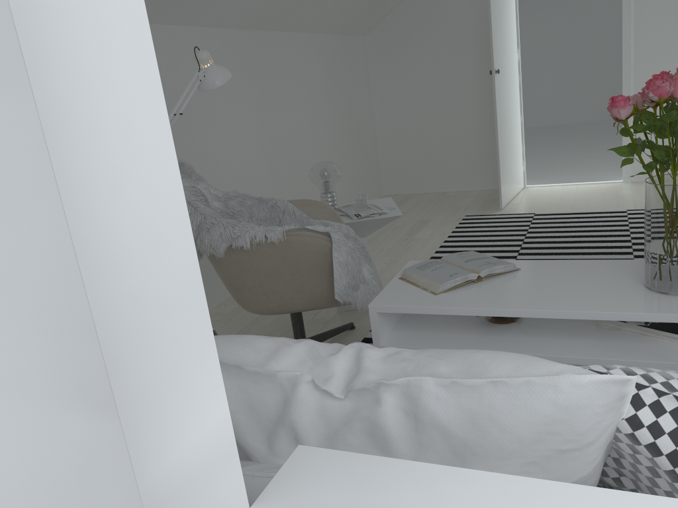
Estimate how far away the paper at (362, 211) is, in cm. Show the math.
Opposite edges: (338, 211), (389, 211)
True size ≈ 27.0 cm
Apparent size = 389 - 338 = 51 px
Focal length ≈ 590 px
Distance = focal length × true size / apparent size = 590 × 27.0 / 51 = 312.4 cm
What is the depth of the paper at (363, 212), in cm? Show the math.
Opposite edges: (337, 211), (390, 211)
True size ≈ 28.1 cm
Apparent size = 390 - 337 = 53 px
Distance = focal length × true size / apparent size = 590 × 28.1 / 53 = 312.8 cm
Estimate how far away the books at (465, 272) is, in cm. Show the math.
Opposite edges: (401, 278), (518, 268)
True size ≈ 40.0 cm
Apparent size = √((518 - 401)² + (278 - 268)²) = 117 px
Distance = focal length × true size / apparent size = 590 × 40.0 / 117 = 201.7 cm
